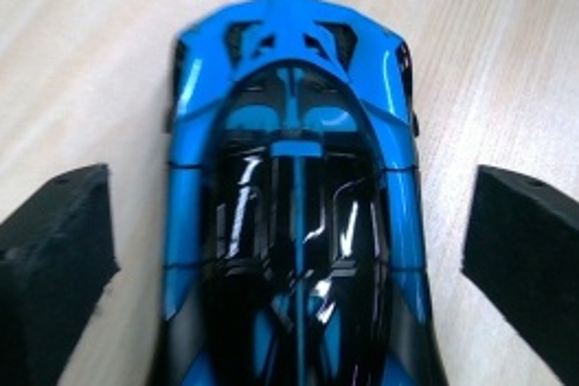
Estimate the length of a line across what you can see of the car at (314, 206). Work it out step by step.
Real span ≈ 5.4 cm
Opposite edges: (167, 206), (419, 206)
Apparent span = 419 − 167 = 252 px
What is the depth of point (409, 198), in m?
0.103
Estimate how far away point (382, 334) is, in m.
0.090
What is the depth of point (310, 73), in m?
0.119
